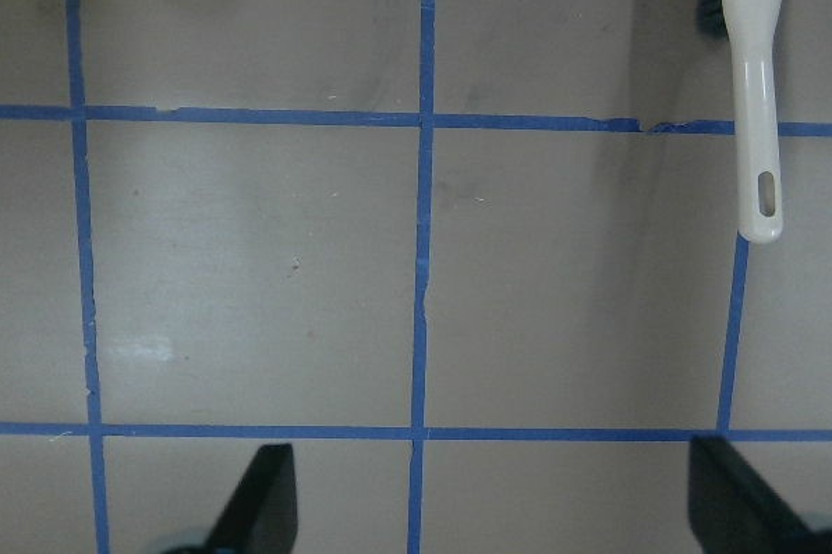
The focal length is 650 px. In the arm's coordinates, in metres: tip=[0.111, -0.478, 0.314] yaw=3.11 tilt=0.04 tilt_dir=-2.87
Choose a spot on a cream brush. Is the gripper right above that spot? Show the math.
Cream brush: pixel (757, 38)
Where the gripper would land: (443, 260)
Offset right in the picture ≈ 0.196 m
Offset up in the picture ≈ 0.145 m
Picture right, in the arm's axes = (cos(yaw), sin(yaw)) = (cos(3.11), sin(3.11)) = (-1.000, 0.032)
Picture up, in the arm's axes = (-sin(yaw), cos(yaw)) = (-0.032, -1.000)
Move = offset right × picture right + offset up × picture up = 0.196 × (-1.000, 0.032) + 0.145 × (-0.032, -1.000) = (-0.201, -0.139) m
New position = tip + move = (0.111, -0.478) + (-0.201, -0.139) = (-0.090, -0.617) m
Length of the move = √((-0.201)² + (-0.139)²) = 0.244 m
Lined up (within 0.02 m)? 0.244 ≥ 0.02, so no
